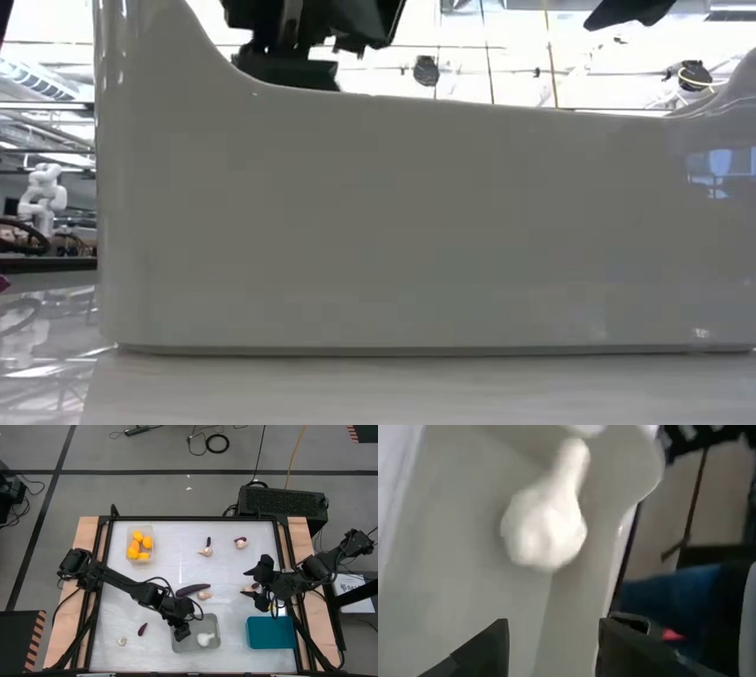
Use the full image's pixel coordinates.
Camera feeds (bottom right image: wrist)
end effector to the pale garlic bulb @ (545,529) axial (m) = 0.083
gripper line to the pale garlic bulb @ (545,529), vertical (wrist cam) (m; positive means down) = -0.028
